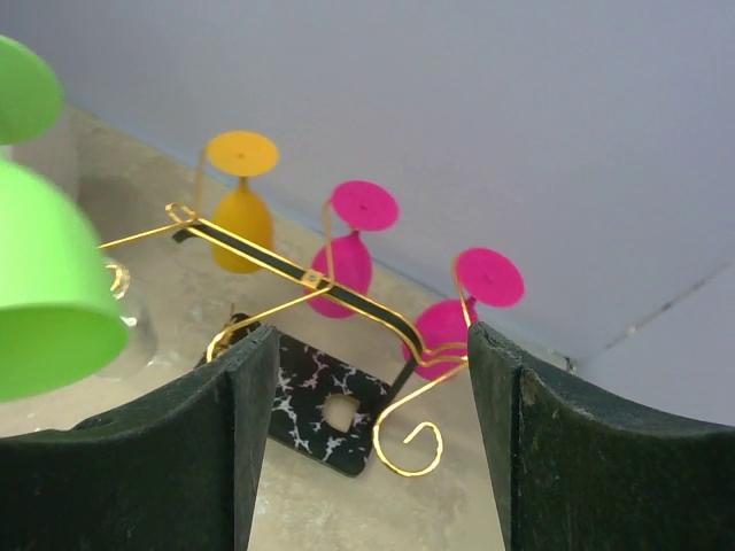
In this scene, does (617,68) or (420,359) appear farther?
(617,68)

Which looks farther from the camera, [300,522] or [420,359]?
[300,522]

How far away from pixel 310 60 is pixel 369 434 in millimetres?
519

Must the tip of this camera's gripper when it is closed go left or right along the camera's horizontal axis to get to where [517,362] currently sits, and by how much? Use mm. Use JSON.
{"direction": "right", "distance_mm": 34}

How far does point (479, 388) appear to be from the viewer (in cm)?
13.5

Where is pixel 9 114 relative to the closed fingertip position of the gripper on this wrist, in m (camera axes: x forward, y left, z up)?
(0.100, 0.204, 0.110)

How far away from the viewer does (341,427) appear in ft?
2.02

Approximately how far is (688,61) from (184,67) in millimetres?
679

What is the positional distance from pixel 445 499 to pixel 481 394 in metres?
0.55

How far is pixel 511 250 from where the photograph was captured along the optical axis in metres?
0.70

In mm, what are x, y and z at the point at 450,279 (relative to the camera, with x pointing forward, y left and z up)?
(796, -133, 4)

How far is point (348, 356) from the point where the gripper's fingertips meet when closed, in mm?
556

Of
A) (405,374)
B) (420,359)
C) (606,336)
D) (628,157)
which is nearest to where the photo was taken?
(420,359)

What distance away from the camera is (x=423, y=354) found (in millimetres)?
445

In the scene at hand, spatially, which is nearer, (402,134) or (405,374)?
(405,374)

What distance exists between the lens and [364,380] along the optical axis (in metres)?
0.66

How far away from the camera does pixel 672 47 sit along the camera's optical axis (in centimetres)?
44.8

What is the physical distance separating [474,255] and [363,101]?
0.30m

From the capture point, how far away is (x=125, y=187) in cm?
77.0

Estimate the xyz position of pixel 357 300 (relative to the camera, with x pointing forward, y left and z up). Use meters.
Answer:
(0.416, 0.016, -0.017)

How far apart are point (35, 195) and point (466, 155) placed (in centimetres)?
52.7

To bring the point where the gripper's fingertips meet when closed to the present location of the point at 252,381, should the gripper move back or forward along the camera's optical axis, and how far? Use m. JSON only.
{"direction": "back", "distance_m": 0.033}

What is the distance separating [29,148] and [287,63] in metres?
0.34

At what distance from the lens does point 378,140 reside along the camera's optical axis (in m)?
0.66

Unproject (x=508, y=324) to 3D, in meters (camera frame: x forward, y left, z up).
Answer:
(0.814, -0.240, -0.077)

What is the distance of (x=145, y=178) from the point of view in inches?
31.18

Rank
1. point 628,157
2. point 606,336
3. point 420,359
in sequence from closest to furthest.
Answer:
point 420,359, point 628,157, point 606,336
